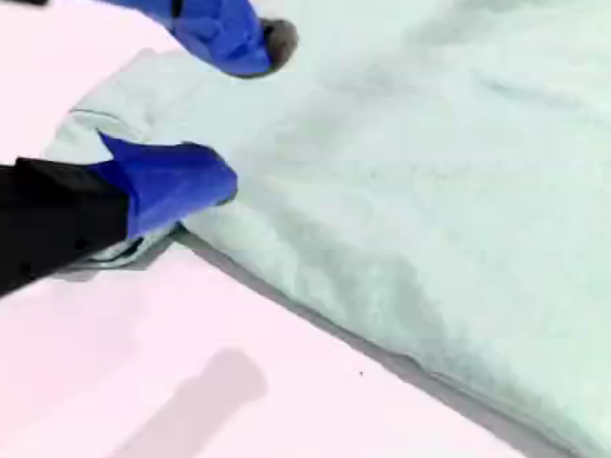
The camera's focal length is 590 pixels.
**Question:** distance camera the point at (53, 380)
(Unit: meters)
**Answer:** It's 0.149 m away.

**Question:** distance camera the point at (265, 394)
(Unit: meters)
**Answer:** It's 0.137 m away.

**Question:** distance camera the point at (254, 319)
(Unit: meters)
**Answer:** It's 0.155 m away.

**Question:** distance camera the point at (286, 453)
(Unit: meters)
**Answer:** It's 0.126 m away.

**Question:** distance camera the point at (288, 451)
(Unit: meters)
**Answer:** It's 0.127 m away.

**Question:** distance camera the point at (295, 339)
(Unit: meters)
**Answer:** It's 0.149 m away.

